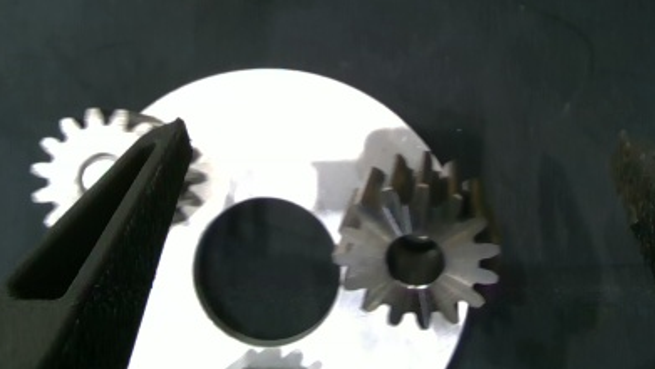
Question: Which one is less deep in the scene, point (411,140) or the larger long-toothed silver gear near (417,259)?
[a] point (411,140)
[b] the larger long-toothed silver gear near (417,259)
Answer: [b] the larger long-toothed silver gear near (417,259)

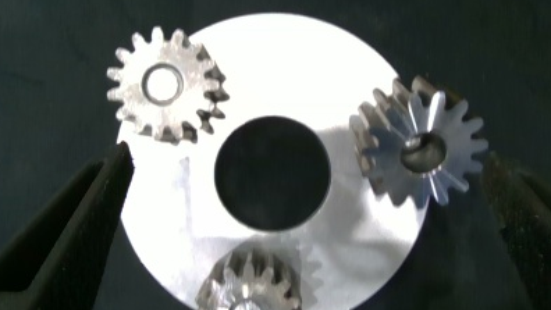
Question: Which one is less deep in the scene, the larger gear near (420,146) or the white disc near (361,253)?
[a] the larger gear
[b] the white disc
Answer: [a] the larger gear

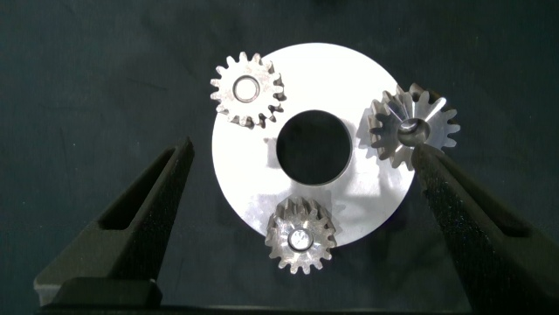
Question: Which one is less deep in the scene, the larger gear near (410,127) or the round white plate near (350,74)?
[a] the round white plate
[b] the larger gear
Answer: [b] the larger gear

